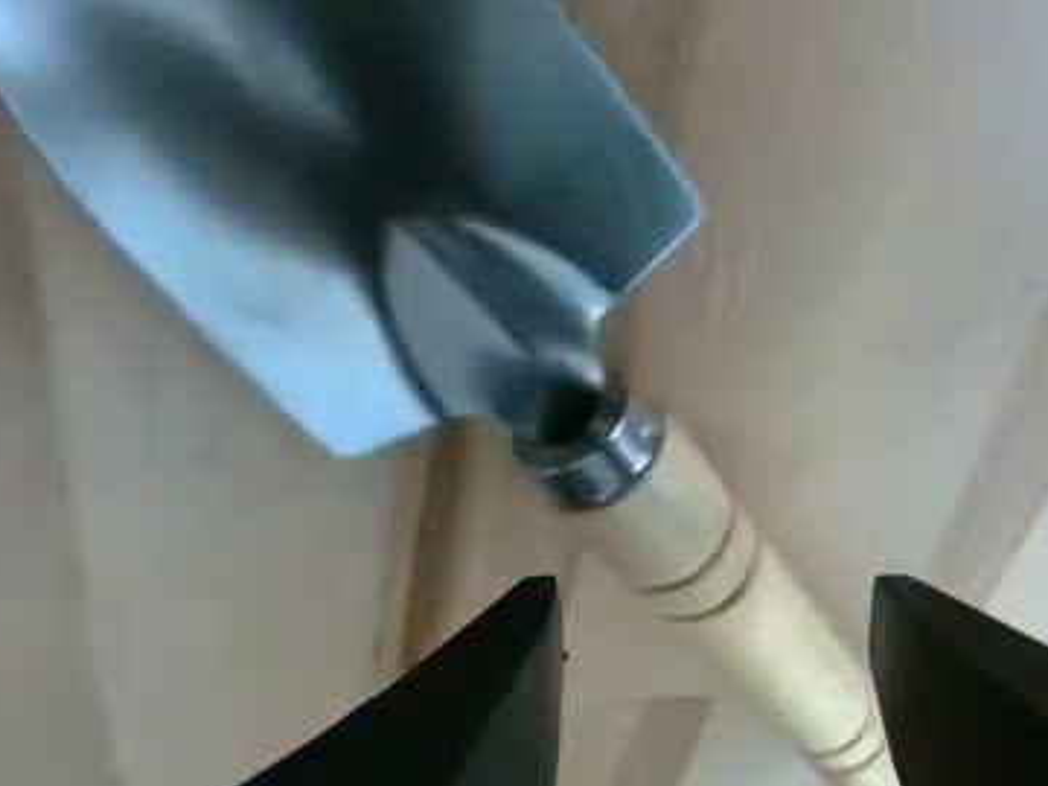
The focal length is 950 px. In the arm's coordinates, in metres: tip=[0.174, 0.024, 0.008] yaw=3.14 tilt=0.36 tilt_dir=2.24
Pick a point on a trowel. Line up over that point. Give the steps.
Trowel: at (740, 633)
Spot straight below the gripper: (709, 551)
Offset right in the image ≈ 0.005 m
Offset up in the image ≈ -0.018 m
Image right, in the arm's axes = (cos(yaw), sin(yaw)) = (cos(3.14), sin(3.14)) = (-1.000, 0.002)
Image up, in the arm's axes = (-sin(yaw), cos(yaw)) = (-0.002, -1.000)
Move = offset right × image right + offset up × image up = 0.005 × (-1.000, 0.002) + (-0.018) × (-0.002, -1.000) = (-0.005, 0.018) m
New position = tip + move = (0.174, 0.024) + (-0.005, 0.018) = (0.169, 0.042) m
Length of the move = √((-0.005)² + 0.018²) = 0.019 m
Lined up before the move (within 0.02 m)? 0.019 < 0.02, so yes
